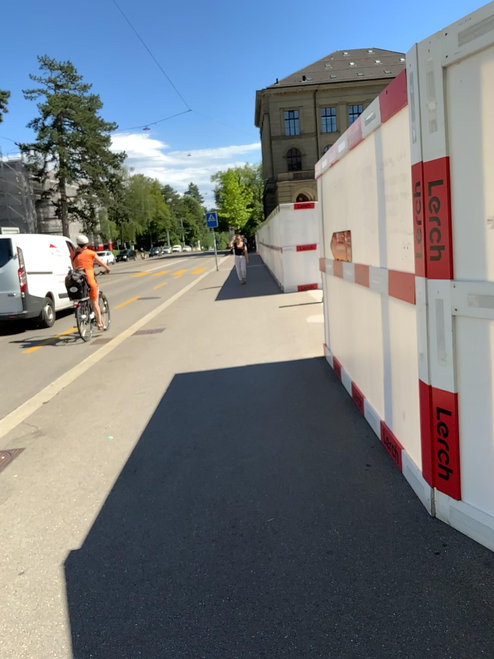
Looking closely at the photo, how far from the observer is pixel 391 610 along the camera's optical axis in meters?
2.02

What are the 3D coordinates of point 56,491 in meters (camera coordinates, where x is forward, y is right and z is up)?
(3.31, -1.15, -0.98)

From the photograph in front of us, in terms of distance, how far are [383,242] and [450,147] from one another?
3.22 feet

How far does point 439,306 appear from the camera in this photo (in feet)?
7.94

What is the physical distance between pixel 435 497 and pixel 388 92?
2052 mm

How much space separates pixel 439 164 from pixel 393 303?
2.99 feet

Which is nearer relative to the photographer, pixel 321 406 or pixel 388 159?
pixel 388 159

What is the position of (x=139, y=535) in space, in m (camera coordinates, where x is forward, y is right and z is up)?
(2.72, -0.54, -1.02)

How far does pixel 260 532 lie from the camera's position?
2.63 metres

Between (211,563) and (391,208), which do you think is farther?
(391,208)

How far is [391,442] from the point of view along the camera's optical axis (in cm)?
340

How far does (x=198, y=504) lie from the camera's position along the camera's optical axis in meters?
2.99

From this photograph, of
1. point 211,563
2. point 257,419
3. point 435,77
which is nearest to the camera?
point 435,77

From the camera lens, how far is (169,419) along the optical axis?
4.48 m

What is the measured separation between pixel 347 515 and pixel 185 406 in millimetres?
2324

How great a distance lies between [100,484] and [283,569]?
59.9 inches

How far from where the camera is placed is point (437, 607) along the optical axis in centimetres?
201

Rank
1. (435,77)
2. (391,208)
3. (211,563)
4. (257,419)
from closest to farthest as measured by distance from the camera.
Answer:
1. (435,77)
2. (211,563)
3. (391,208)
4. (257,419)

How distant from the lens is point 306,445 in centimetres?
370

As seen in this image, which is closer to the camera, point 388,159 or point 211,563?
point 211,563

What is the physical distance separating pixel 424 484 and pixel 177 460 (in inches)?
63.1

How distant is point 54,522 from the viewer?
293 centimetres

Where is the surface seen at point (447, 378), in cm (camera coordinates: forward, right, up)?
(243, 88, -22)
